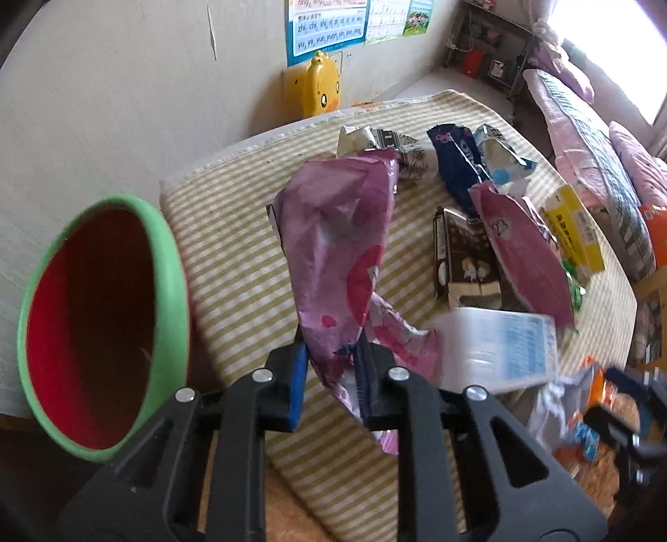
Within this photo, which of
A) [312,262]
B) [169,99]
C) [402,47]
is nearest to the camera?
[312,262]

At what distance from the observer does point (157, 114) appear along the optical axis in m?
0.294

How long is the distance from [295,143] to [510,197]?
0.212m

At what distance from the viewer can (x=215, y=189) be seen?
216mm

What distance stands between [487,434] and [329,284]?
75 mm

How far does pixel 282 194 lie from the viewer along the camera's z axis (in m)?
0.105

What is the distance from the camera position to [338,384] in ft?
0.336

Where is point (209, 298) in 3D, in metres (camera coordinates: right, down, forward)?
(-0.090, 0.027, 0.170)

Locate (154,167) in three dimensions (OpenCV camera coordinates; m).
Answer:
(-0.316, -0.167, 0.352)

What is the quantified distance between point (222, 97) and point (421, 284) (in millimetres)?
482

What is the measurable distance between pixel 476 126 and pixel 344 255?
1.194ft

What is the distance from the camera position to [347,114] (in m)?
0.281

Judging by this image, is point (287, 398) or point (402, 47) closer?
point (287, 398)

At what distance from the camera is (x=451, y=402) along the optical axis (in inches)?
2.66

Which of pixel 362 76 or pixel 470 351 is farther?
pixel 362 76

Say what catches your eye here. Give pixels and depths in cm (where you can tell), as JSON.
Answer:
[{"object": "green-rimmed red bin", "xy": [104, 321]}, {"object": "yellow duck toy", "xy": [321, 88], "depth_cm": 50.3}, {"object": "dark blue wrapper", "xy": [459, 163], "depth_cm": 21.0}, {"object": "pink foil bag", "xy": [338, 242], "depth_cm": 9.7}]

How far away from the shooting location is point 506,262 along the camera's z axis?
160 millimetres

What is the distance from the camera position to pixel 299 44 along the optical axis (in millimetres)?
442
